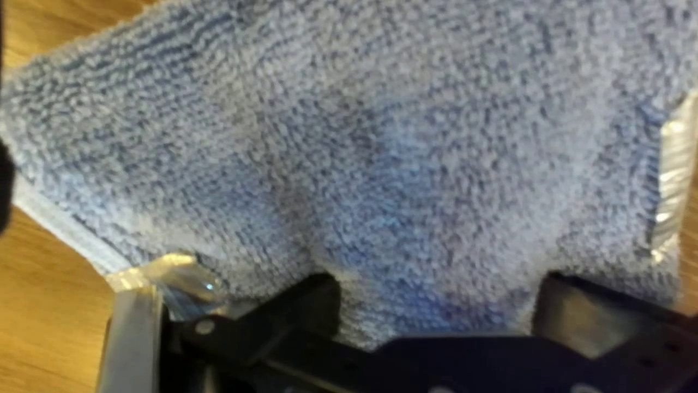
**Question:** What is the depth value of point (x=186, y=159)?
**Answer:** 11.6 cm

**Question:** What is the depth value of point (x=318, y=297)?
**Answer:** 11.0 cm

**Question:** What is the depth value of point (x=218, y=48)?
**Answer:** 10.4 cm

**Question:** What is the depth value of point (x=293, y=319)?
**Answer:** 11.3 cm

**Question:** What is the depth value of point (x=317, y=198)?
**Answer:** 11.8 cm

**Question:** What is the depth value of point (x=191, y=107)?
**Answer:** 11.0 cm

